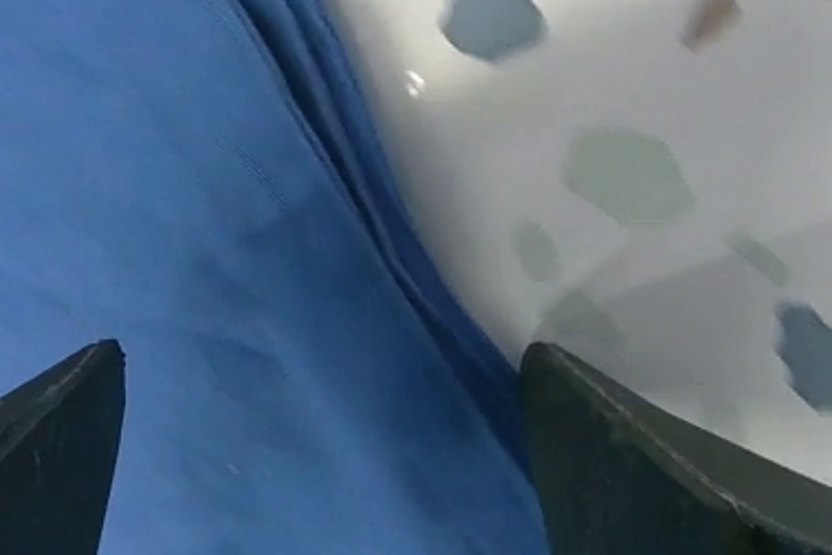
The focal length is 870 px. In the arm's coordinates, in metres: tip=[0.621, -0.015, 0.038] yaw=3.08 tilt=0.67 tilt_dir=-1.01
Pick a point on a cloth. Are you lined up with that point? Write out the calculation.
Cloth: at (104, 137)
Going straight down, the gripper lands at: (350, 336)
Error right in the image: about -0.052 m
Error up in the image: about 0.033 m
Image right, in the arm's axes = (cos(yaw), sin(yaw)) = (cos(3.08), sin(3.08)) = (-0.998, 0.062)
Image up, in the arm's axes = (-sin(yaw), cos(yaw)) = (-0.062, -0.998)
Move = error right * image right + error up * image up = -0.052 * (-0.998, 0.062) + 0.033 * (-0.062, -0.998) = (0.050, -0.036) m
New position = tip + move = (0.621, -0.015) + (0.050, -0.036) = (0.671, -0.051) m
Distance to move = sqrt(0.050^2 + (-0.036)^2) = 0.062 m
Lined up (within 0.02 m)? 0.062 >= 0.02, so no
